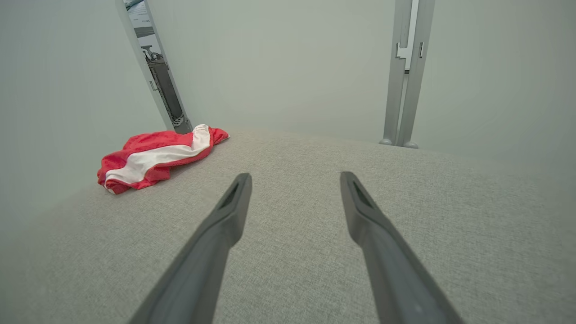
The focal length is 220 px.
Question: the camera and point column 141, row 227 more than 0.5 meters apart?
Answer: No

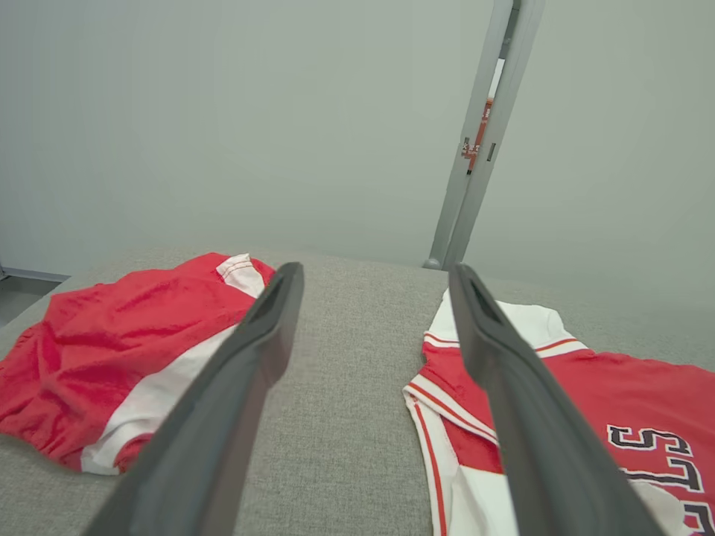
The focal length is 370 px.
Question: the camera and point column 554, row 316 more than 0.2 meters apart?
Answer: Yes

